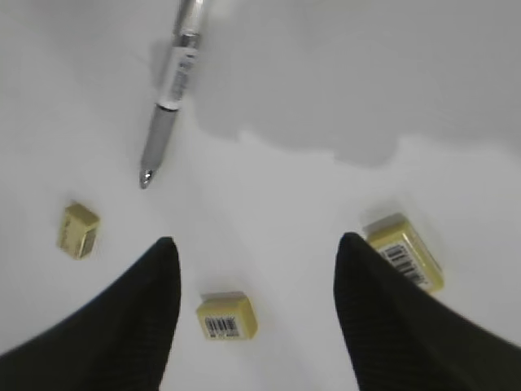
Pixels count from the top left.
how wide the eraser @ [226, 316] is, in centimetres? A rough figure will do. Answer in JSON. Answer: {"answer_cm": 3}
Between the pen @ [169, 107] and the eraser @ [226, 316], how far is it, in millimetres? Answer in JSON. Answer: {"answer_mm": 122}
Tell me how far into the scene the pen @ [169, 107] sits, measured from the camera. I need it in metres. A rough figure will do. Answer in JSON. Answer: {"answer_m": 0.21}
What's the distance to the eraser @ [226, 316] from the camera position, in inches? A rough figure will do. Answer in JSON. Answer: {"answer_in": 9}
